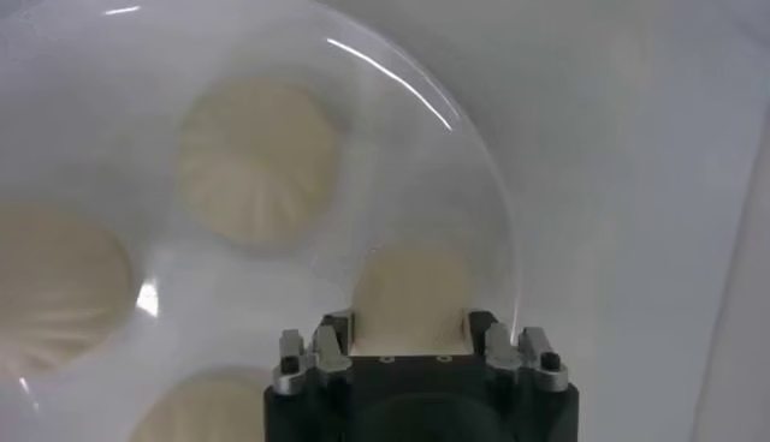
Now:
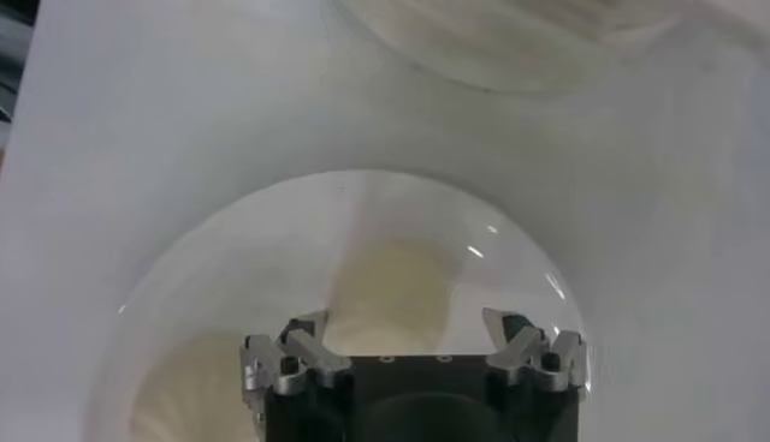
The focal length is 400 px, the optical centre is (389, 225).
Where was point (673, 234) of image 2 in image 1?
[596, 97]
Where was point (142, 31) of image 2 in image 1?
out of view
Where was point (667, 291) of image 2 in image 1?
[591, 161]
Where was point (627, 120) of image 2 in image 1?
out of view
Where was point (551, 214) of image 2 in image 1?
[458, 67]
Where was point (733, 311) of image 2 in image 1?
[660, 185]
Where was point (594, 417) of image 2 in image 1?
[514, 301]
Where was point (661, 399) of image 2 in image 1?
[586, 281]
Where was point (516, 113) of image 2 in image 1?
out of view
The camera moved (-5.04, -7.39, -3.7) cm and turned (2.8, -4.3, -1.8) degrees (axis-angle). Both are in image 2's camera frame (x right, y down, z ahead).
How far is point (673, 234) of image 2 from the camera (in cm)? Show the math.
Same point in image 1: (596, 97)
Lens distortion: small
With the camera's turn undone = (596, 97) rotated by (-2.8, 4.3, 1.8) degrees = (636, 120)
Shift in y = 120 − 234 = -114 px
Pixels from centre = 120 − 225 = -105 px
Depth = (focal length × move down − pixels from centre × move ahead) / shift = (400 × (-7.39) − (-105) × (-3.7)) / (-114) = (-2956 − 388.5) / (-114) = -3344.5 / (-114) = 29.3 cm
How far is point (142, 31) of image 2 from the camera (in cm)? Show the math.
Same point in image 1: out of view, so can't triangulate
Depth ≈ 23.3 cm
